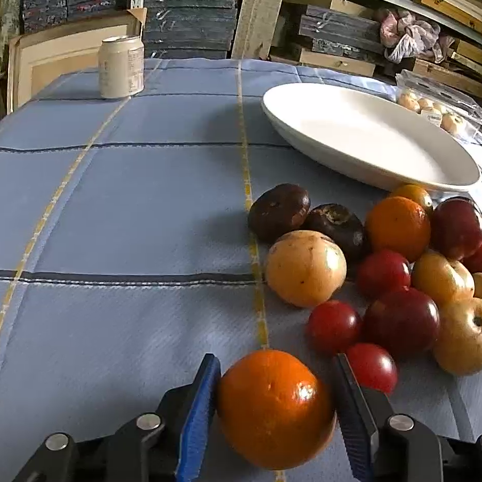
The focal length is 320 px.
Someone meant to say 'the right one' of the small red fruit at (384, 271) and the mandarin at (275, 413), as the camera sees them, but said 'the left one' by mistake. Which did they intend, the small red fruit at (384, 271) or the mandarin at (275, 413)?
The small red fruit
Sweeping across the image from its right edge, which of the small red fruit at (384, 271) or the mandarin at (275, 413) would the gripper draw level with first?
The small red fruit
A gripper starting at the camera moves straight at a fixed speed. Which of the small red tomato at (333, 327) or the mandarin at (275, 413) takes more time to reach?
The small red tomato
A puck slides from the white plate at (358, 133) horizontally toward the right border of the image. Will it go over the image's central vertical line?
No
